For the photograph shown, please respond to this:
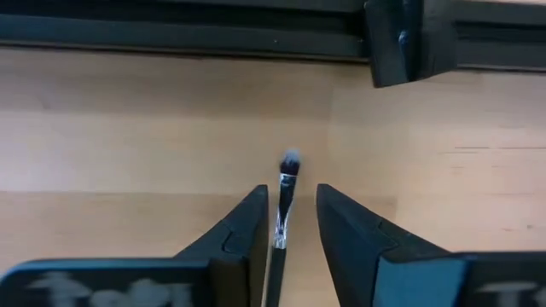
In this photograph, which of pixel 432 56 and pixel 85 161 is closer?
pixel 432 56

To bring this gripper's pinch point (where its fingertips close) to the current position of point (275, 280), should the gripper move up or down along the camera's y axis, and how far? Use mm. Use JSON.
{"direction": "down", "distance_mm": 36}

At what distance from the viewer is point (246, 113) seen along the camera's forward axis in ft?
0.348

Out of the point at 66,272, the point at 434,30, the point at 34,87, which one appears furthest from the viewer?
the point at 34,87

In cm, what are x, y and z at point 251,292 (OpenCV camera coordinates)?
(-0.4, 3.0, 6.0)

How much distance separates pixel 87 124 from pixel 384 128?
0.114m

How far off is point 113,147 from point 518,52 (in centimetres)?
14.9

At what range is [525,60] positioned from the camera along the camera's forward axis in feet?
0.314

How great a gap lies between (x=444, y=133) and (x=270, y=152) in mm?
71

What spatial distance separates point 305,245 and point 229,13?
3.64 inches

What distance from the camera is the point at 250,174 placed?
110 mm

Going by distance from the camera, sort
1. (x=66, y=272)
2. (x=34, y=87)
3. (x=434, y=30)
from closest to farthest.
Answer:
(x=66, y=272) → (x=434, y=30) → (x=34, y=87)

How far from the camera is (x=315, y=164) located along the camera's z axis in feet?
0.364

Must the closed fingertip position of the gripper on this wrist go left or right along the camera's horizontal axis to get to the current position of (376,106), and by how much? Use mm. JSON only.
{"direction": "right", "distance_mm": 31}

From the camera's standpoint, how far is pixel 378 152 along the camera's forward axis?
0.112 meters

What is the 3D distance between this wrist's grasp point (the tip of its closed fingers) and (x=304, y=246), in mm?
23

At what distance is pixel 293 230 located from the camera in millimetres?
115

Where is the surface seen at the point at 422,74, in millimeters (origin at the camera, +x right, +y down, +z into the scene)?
(46, -23, 83)

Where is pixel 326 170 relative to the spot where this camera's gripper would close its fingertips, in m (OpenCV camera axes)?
(0.012, -0.011, 0.003)

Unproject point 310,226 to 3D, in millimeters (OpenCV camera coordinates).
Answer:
(16, 31, 115)

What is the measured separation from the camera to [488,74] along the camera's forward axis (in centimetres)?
10.9

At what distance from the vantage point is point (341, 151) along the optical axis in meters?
0.111

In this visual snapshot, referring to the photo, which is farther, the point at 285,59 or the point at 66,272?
the point at 285,59

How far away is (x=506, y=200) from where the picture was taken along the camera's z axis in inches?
4.69

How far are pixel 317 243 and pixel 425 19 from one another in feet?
0.291

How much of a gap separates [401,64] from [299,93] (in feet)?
0.120
